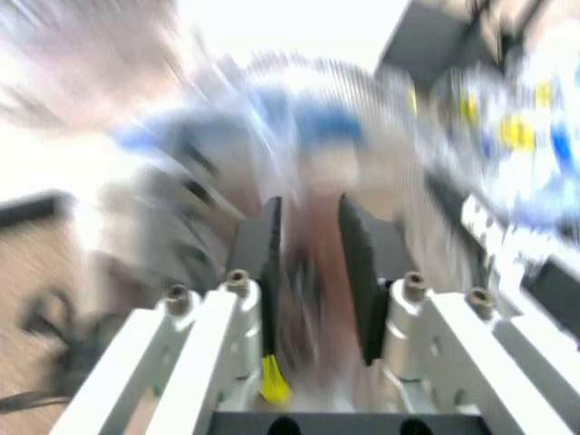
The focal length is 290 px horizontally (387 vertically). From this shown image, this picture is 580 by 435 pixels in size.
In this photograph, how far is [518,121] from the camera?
0.686m

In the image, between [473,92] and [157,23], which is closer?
[157,23]

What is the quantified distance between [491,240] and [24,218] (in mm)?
585

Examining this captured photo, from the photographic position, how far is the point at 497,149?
69.9 centimetres

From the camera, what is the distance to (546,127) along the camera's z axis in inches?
26.67

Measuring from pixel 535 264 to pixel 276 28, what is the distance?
0.410 metres

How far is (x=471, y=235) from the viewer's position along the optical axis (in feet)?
0.669

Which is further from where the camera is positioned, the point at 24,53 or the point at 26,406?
the point at 26,406

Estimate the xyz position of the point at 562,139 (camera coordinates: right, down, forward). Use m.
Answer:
(0.615, -0.136, 0.661)

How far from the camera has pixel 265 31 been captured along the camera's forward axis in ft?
1.478

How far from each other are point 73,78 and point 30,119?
0.046 meters

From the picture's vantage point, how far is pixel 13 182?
1.291 ft

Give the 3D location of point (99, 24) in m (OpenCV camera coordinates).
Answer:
(-0.178, -0.137, 0.272)

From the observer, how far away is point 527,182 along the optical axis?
648 millimetres

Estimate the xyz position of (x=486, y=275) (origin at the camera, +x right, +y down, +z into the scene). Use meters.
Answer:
(0.129, 0.027, 0.192)

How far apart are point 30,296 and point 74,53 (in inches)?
11.75

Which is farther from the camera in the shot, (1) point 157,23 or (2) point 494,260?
(1) point 157,23

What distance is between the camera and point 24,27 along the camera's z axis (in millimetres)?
227

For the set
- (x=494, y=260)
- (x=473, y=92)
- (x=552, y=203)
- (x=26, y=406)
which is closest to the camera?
(x=494, y=260)

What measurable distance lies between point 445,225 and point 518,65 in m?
1.104

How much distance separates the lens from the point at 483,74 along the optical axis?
944mm

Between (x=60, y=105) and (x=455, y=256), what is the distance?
1.172ft

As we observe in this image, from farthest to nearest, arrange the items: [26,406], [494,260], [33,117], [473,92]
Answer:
[473,92], [26,406], [33,117], [494,260]
